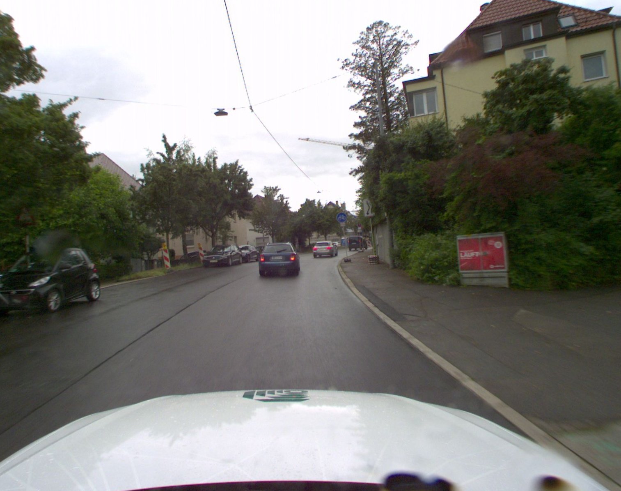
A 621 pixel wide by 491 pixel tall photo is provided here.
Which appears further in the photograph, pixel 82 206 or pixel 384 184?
pixel 82 206

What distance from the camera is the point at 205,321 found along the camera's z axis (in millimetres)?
7408

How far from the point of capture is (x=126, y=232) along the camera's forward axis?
76.6ft

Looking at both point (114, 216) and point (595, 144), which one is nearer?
point (595, 144)

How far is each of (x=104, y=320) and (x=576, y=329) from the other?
8.16 m

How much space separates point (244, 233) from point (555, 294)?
45010 mm

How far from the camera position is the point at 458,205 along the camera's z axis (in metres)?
11.5

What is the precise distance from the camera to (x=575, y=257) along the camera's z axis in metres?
10.6

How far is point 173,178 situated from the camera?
2286 centimetres

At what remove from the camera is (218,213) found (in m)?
30.8

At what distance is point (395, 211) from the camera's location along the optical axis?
15746 mm

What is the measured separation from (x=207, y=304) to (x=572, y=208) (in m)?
10.2

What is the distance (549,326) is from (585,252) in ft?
18.5

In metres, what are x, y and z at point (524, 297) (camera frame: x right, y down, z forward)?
(4.46, 1.09, 8.99)

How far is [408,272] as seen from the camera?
47.2 feet

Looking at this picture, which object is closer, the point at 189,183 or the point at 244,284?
the point at 244,284

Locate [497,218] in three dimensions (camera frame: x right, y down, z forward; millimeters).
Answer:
(4634, -672, 10616)

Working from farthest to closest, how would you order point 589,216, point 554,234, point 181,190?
point 181,190, point 589,216, point 554,234

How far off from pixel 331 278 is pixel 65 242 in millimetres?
13936

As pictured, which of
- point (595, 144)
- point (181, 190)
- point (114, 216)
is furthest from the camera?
point (181, 190)

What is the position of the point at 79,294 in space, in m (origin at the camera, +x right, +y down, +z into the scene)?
(-6.16, 1.29, 9.94)

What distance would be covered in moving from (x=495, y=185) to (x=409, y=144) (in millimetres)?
6140

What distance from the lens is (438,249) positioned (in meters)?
12.1
